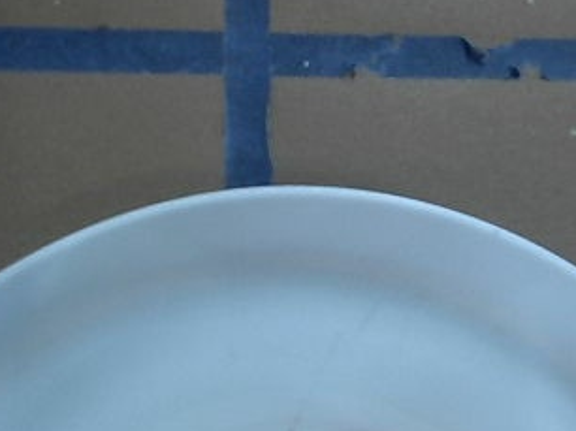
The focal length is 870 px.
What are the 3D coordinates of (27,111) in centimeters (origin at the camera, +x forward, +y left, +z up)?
(17.7, 5.3, 2.1)

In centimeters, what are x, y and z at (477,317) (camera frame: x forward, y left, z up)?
(17.1, -3.7, -2.0)

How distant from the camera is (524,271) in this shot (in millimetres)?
169

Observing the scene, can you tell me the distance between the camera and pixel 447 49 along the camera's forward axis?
0.620 feet

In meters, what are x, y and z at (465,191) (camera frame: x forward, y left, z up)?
(0.183, -0.037, 0.005)

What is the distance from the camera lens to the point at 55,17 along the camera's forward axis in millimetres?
182

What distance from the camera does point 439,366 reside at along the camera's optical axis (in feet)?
0.563

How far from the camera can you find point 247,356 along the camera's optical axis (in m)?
0.169

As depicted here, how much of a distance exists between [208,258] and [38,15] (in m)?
0.064

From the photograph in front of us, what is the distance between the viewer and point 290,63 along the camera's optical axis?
0.185m

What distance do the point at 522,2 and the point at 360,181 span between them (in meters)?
0.056

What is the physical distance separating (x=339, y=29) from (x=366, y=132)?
0.024 m

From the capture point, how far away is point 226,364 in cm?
16.8

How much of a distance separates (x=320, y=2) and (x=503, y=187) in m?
0.056

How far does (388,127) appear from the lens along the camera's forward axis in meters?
0.184

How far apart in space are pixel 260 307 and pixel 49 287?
0.131ft

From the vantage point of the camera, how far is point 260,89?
18.4cm
